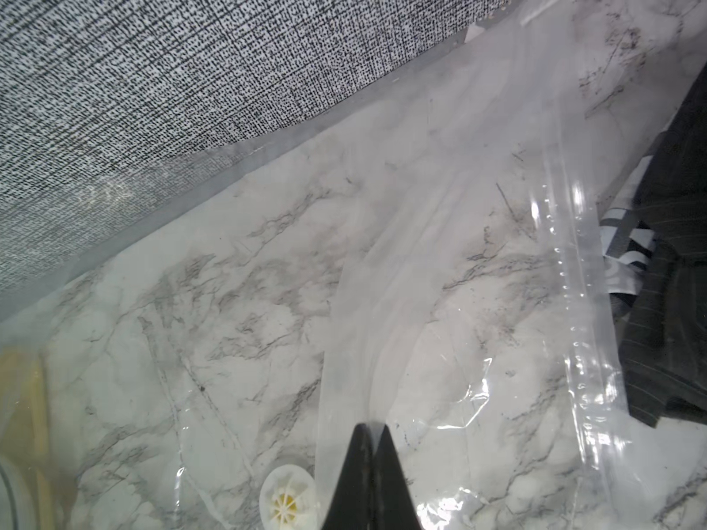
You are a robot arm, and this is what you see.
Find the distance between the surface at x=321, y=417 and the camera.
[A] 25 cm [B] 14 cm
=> [A]
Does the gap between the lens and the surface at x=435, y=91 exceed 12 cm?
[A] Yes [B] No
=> [A]
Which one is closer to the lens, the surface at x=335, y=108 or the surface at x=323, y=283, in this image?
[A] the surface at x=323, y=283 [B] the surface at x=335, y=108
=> [A]
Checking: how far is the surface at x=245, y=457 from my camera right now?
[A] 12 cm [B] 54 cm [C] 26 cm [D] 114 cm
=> [C]
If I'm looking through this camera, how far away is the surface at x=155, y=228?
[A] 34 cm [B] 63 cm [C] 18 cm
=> [A]
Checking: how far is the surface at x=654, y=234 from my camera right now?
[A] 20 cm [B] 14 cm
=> [A]
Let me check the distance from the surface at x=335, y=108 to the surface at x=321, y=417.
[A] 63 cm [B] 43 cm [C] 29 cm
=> [C]
